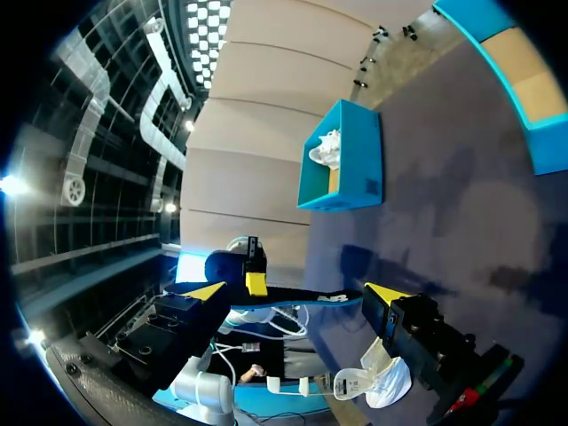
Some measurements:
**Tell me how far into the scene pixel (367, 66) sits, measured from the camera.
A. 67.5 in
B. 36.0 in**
A.

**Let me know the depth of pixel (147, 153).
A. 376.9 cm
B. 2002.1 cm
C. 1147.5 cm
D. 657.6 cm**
A.

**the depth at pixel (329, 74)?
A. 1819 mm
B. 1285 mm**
A.

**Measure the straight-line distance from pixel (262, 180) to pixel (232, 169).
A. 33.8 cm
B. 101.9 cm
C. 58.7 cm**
A.

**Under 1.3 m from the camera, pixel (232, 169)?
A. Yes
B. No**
B.

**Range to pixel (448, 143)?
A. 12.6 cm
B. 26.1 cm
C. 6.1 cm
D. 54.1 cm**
B.

